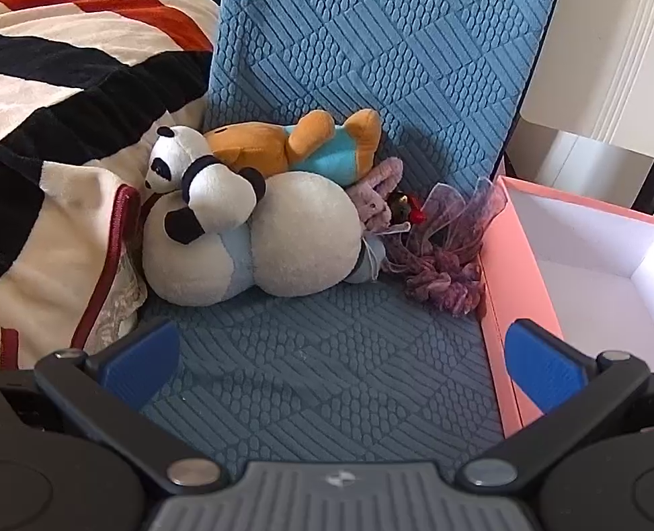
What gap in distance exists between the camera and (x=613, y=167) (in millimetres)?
939

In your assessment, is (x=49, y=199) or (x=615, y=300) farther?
(x=615, y=300)

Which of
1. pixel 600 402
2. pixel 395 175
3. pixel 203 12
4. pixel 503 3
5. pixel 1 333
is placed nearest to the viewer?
pixel 600 402

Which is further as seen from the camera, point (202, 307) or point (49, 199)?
point (202, 307)

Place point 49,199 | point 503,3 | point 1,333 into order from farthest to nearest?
point 503,3, point 49,199, point 1,333

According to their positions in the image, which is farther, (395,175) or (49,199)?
(395,175)

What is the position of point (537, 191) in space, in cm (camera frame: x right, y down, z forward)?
(27.0, -9.2, 60.9)

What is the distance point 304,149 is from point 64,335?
0.310 m

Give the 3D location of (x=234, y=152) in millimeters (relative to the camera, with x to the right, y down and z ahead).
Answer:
(-93, -111, 491)

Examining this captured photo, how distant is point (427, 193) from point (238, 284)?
0.277 meters

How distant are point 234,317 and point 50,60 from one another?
1.180ft

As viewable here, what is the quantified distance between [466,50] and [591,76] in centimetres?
19.1

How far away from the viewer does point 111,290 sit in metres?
0.424

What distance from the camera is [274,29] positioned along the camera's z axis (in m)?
0.515

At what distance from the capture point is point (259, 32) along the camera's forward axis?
517mm

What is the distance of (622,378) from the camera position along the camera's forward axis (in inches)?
3.35

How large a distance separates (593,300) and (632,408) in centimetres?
63.2

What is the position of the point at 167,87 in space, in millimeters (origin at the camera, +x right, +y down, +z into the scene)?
(-187, -203, 545)

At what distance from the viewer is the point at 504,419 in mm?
470

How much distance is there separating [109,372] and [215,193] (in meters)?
0.346

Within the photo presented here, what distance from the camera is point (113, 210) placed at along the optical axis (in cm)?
37.6

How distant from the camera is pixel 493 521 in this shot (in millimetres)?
54

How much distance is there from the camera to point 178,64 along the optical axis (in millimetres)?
566
